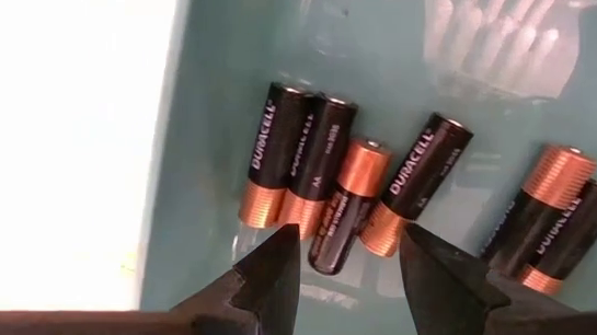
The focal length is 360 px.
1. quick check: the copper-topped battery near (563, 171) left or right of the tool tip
right
